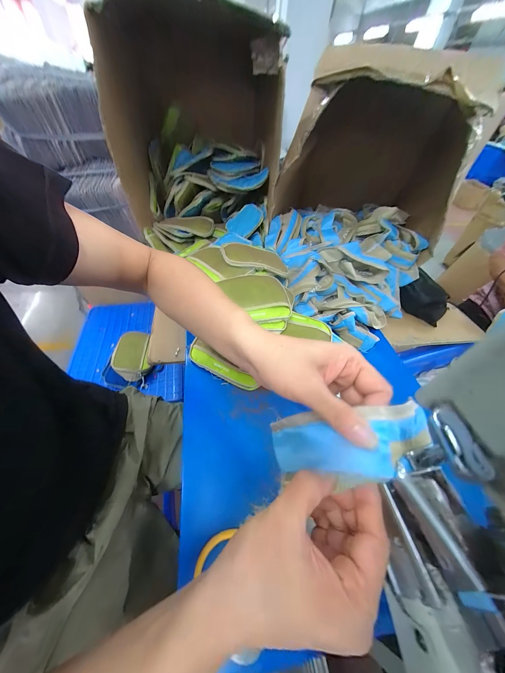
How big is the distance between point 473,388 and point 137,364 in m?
0.906

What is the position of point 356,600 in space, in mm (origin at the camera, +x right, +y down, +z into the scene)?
(61, 155, 130)

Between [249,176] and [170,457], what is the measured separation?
967 millimetres

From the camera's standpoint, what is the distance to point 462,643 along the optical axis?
0.129 meters

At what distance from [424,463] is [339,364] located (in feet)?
0.305

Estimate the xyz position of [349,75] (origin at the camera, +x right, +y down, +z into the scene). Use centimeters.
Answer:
(22.1, -59.2, 50.2)

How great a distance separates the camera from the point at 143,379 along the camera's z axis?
2.718ft

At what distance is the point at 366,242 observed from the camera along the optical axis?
0.764 meters

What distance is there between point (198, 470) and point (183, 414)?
4.55 inches

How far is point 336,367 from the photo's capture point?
0.635 feet

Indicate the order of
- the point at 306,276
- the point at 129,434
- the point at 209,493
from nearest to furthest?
the point at 209,493, the point at 129,434, the point at 306,276

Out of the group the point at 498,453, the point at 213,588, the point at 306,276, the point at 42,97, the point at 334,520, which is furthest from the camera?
the point at 42,97

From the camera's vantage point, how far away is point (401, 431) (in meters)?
0.181

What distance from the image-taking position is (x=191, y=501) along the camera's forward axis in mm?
391

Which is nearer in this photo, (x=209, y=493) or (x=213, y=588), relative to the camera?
(x=213, y=588)

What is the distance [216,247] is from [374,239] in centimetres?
53.5

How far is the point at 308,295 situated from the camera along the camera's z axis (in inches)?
24.24

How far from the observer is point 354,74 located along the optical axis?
0.502m

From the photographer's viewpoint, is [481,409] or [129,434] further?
[129,434]

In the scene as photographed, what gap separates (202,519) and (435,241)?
92.1 cm

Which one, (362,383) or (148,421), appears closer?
(362,383)

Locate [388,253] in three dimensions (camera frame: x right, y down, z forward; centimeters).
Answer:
(43.7, -26.6, 71.1)

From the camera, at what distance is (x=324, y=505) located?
0.190m
